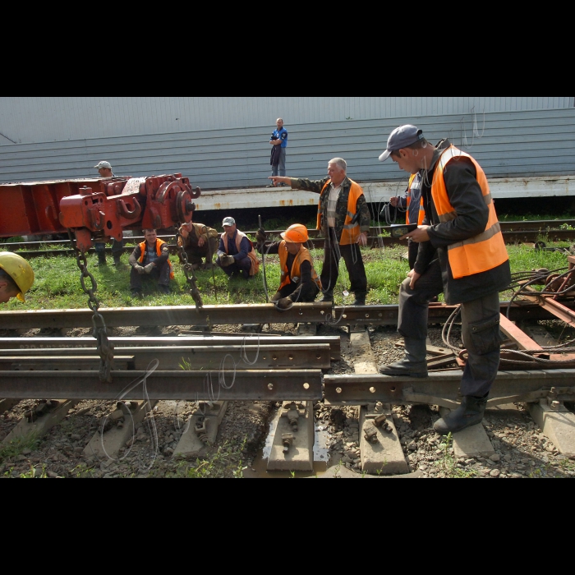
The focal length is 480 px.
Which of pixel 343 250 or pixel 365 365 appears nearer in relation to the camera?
pixel 365 365

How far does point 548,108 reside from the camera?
13.3m

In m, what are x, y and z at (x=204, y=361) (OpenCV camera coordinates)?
(-0.72, 0.64, 4.17)

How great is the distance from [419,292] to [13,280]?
310 centimetres

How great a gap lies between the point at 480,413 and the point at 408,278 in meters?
1.06

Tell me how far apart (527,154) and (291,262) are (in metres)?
9.85

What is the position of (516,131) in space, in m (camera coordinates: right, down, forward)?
(5.97, -4.07, 12.57)

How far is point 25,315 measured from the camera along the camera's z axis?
5.60m

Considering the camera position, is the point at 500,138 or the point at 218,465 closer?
the point at 218,465

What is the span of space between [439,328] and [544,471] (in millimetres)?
2285

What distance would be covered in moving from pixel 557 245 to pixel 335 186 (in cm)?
453

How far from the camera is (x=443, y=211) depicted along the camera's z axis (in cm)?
298

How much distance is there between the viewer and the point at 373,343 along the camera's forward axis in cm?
500

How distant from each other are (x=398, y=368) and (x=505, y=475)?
38.2 inches

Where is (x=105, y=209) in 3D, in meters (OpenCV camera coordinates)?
(-1.27, -0.54, 3.37)

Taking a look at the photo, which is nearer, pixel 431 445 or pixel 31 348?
pixel 431 445

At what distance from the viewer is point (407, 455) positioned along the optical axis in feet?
10.8

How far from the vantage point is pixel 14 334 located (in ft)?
19.4

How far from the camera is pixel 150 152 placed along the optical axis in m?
14.1

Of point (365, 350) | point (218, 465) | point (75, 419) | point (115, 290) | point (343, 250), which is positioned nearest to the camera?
point (218, 465)

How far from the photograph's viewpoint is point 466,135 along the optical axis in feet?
42.1

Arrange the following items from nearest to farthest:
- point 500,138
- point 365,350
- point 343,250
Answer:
point 365,350 → point 343,250 → point 500,138

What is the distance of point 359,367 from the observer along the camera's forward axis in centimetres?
427
